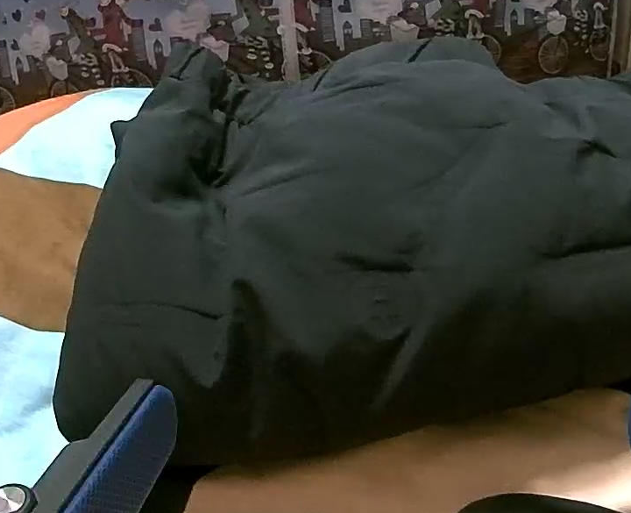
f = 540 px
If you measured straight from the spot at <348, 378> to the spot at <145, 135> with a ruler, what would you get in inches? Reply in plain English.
It's about 7.3 in.
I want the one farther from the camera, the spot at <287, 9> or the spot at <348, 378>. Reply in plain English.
The spot at <287, 9>, I'd say.
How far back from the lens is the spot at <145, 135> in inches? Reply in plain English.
Around 12.0 in.
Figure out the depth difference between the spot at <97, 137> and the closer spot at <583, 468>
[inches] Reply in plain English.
9.5 in.
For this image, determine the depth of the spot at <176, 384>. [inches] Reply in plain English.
About 9.0 in.
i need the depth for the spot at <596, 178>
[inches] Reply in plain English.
9.7 in or so.
